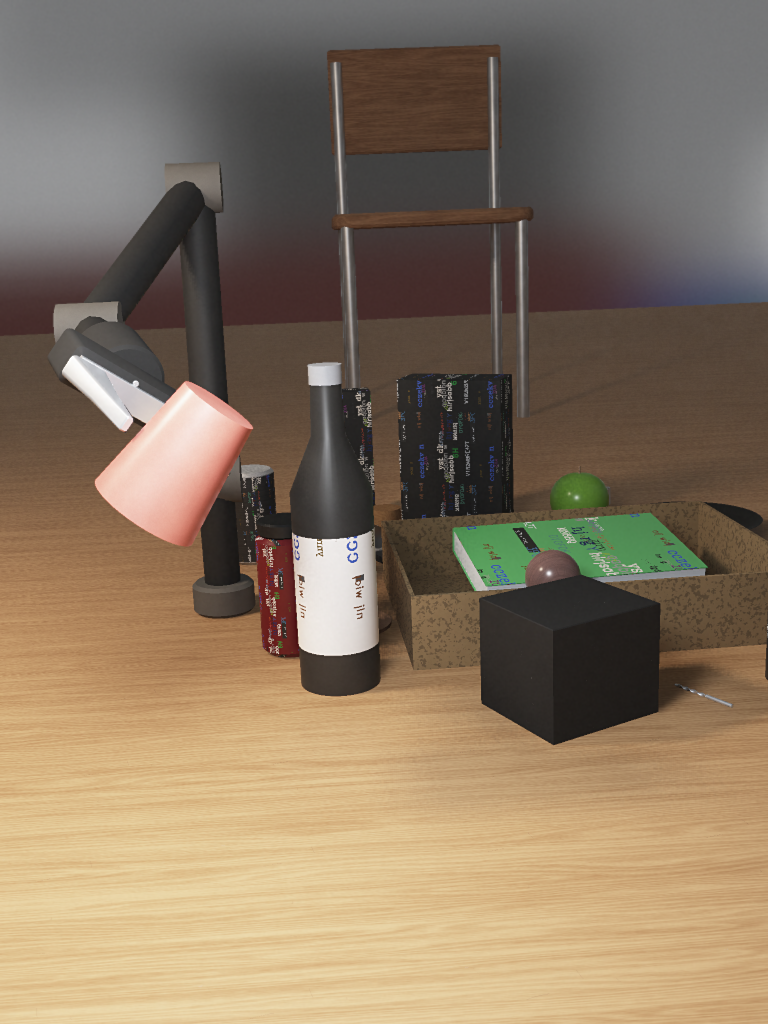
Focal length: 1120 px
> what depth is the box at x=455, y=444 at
150.9 centimeters
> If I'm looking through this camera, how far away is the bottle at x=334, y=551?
99.7 centimeters
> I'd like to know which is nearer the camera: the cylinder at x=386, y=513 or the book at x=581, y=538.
The book
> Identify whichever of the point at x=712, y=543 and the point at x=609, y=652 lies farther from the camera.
The point at x=712, y=543
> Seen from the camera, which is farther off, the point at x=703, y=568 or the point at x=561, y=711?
The point at x=703, y=568
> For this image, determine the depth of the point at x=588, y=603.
95.0 centimeters
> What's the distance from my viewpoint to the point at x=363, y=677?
103.4 centimeters
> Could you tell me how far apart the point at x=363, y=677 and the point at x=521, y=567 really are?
24.8 centimeters
